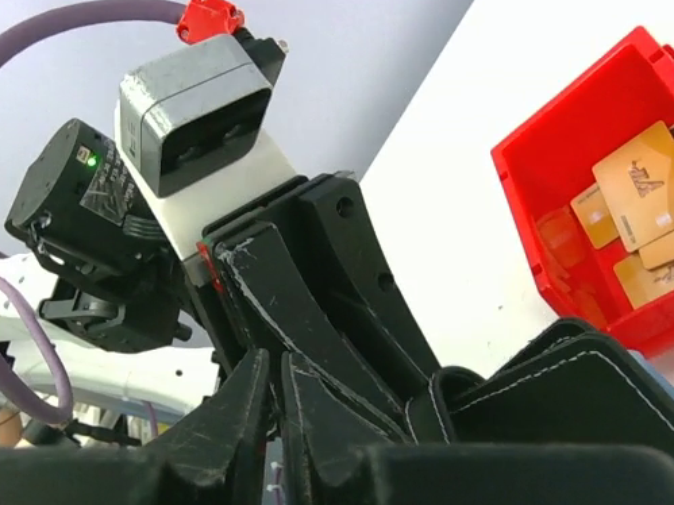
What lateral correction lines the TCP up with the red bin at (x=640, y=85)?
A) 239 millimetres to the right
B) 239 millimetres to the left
A

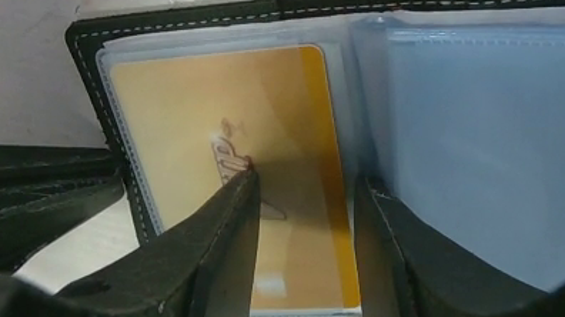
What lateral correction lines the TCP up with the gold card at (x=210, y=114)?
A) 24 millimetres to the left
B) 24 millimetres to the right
A

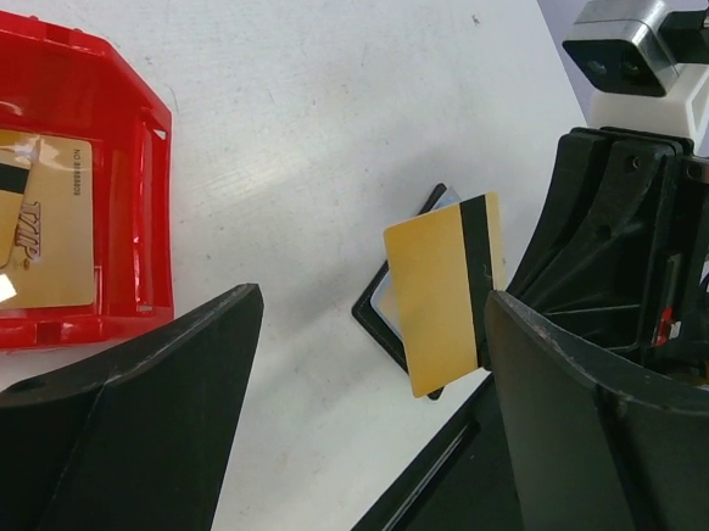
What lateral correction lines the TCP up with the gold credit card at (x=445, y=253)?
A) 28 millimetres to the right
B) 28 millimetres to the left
A

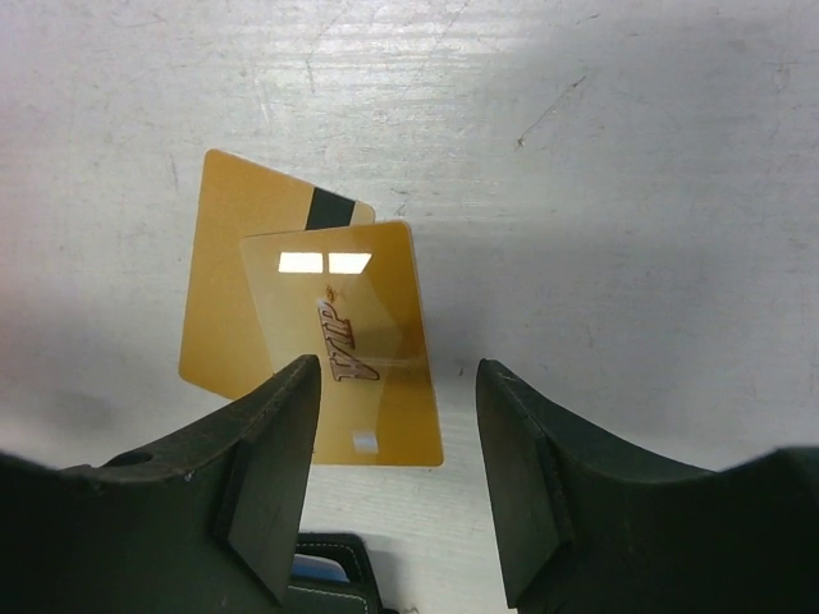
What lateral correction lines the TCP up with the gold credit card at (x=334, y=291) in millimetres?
19 millimetres to the left

